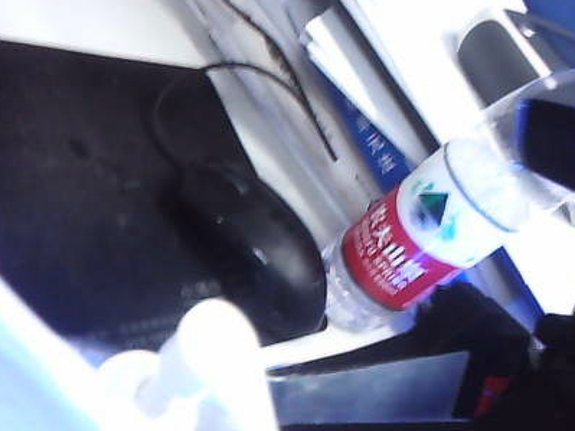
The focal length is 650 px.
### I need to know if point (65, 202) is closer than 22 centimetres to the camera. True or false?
False

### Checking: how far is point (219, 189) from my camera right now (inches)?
Somewhere near 14.6 inches.

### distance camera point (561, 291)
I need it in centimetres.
Estimated at 40.1 centimetres.

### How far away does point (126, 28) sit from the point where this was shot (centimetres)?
Looks like 44.9 centimetres.

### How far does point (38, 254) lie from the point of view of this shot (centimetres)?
Close to 31.1 centimetres.

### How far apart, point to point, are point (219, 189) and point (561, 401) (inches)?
It's about 10.0 inches.

